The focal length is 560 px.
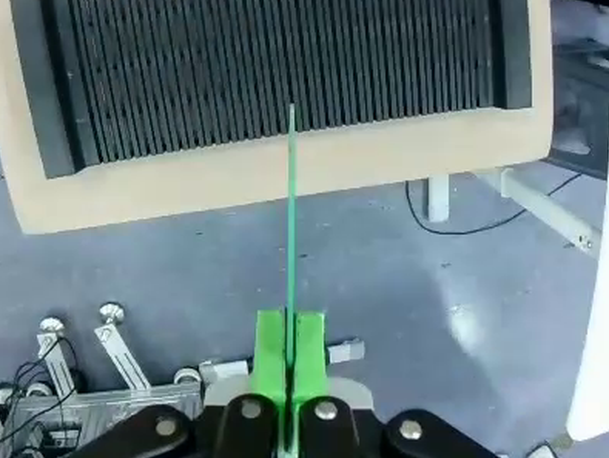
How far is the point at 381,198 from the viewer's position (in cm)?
158.0

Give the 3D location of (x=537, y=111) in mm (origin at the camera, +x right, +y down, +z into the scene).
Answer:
(261, -127, 568)

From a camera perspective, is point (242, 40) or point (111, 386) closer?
point (242, 40)

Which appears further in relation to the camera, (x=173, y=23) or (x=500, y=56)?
(x=500, y=56)

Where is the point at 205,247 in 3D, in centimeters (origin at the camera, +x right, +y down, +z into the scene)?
(-28.1, 5.4, 155.6)

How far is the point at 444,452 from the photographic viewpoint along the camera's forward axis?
0.10m

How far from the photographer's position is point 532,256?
174.3 cm

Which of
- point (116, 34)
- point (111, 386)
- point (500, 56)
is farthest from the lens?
point (111, 386)

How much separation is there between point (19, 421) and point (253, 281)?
0.88 metres

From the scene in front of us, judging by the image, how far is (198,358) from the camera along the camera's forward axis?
1.69 metres

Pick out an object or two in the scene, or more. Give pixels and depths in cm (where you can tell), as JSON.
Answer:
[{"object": "BCB", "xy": [290, 198]}, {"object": "slotted rack", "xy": [279, 42], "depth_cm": 48.5}]

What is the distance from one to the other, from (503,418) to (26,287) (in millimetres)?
1797

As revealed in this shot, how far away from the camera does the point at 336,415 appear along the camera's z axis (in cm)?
10.7

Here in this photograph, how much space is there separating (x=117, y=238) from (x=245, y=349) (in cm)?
53.0

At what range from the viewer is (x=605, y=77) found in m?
1.10

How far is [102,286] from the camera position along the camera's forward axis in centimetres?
155.4

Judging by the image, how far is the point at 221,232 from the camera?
1.54m

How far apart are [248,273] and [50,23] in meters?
1.22
